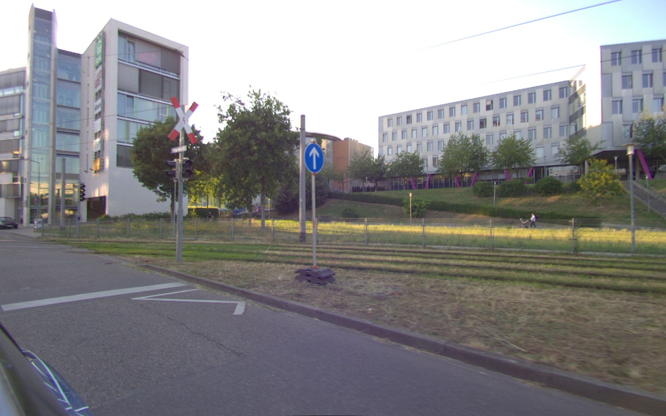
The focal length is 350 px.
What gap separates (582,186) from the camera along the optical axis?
47.5 m

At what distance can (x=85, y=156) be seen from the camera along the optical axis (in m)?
48.8

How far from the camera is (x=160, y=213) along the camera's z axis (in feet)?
150

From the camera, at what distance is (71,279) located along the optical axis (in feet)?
26.3

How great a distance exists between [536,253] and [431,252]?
11.6ft

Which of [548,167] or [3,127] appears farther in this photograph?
[548,167]

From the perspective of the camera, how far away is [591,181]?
1681 inches

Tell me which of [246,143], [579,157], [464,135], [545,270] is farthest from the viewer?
[464,135]

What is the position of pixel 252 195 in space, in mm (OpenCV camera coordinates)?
(-7263, -1093, 33441)

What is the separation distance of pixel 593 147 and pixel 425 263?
58053 millimetres

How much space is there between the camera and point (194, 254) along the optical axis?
41.6 ft

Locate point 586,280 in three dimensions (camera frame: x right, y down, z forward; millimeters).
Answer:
(5166, 1426, 6926)

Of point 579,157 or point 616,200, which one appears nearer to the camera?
point 616,200

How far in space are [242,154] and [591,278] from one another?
19.3m

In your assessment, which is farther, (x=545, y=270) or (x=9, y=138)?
(x=9, y=138)

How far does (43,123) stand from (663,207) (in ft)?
279

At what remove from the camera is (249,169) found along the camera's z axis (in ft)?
77.2

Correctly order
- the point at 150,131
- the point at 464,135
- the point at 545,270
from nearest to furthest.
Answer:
1. the point at 545,270
2. the point at 150,131
3. the point at 464,135

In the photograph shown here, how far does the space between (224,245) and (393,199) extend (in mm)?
47212

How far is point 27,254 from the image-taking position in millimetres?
14029

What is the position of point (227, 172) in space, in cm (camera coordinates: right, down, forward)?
(-757, -251, 2615)

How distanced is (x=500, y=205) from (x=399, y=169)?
78.3ft

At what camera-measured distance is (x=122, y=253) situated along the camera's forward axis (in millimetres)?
13657
